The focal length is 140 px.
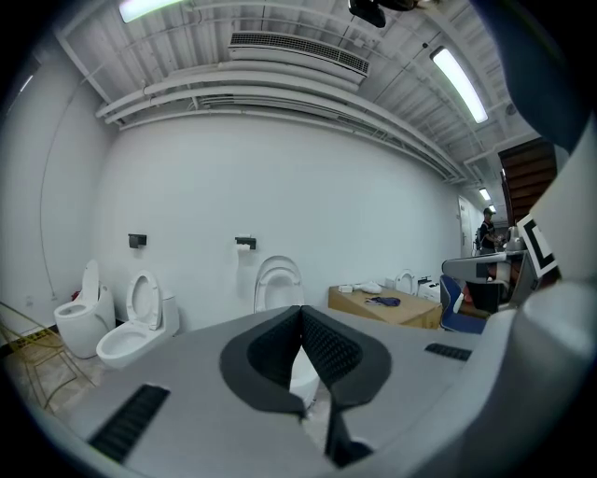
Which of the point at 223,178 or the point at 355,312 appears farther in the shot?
the point at 223,178

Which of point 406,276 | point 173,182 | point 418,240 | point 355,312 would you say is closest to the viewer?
point 355,312

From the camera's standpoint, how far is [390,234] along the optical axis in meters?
1.586

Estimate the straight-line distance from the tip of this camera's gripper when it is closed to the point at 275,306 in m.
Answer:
1.003

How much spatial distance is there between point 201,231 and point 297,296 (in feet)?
3.255

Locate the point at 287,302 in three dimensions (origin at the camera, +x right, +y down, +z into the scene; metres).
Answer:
(-0.085, 0.489, 1.020)

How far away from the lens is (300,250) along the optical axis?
1.308m

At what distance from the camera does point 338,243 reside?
1.400 metres

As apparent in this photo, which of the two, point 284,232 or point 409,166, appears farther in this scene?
point 409,166

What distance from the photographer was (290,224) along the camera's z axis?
1.294m

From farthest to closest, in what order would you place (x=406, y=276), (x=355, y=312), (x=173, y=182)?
(x=406, y=276)
(x=173, y=182)
(x=355, y=312)

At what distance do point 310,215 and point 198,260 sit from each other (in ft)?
3.649

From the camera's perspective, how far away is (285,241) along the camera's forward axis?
1.279m

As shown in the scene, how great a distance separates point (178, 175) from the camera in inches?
41.52

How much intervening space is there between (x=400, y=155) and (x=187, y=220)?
2.916 m

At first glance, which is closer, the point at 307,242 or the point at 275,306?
the point at 275,306

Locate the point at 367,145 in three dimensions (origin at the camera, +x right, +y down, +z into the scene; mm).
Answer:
(924, -1258, 1574)

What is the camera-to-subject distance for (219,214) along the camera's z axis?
3.770ft

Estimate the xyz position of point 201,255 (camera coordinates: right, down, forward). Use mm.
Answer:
(-856, 145, 1100)

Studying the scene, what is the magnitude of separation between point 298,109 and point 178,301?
2.341 meters

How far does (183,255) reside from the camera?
1056mm

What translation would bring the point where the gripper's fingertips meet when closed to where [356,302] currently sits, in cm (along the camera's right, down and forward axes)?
(42.0, 41.4, 84.0)

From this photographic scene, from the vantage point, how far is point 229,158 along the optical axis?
117.6 cm

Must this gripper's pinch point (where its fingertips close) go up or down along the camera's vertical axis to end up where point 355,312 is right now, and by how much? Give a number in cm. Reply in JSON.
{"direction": "down", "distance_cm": 47.2}

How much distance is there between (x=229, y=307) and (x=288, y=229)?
910mm

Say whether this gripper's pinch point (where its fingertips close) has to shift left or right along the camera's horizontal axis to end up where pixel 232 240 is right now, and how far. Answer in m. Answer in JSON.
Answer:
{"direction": "left", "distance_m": 0.588}

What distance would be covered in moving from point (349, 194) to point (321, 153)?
550mm
